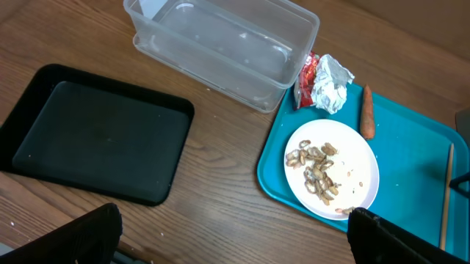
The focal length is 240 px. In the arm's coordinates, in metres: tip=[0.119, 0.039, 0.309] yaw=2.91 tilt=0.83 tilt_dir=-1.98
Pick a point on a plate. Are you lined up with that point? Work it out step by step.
Plate: pixel (353, 171)
Spot straight below the gripper: (198, 219)
Gap right in the image ≈ 0.285 m
Gap up in the image ≈ 0.086 m
Image right, in the arm's axes = (cos(yaw), sin(yaw)) = (cos(2.91), sin(2.91)) = (-0.973, 0.230)
Image up, in the arm's axes = (-sin(yaw), cos(yaw)) = (-0.230, -0.973)
Move = gap right * image right + gap up * image up = 0.285 * (-0.973, 0.230) + 0.086 * (-0.230, -0.973) = (-0.297, -0.018) m
Goal = tip + move = (0.119, 0.039) + (-0.297, -0.018) = (-0.178, 0.021) m
Length of the move = sqrt((-0.297)^2 + (-0.018)^2) = 0.298 m
Lined up (within 0.02 m)? 0.298 >= 0.02, so no
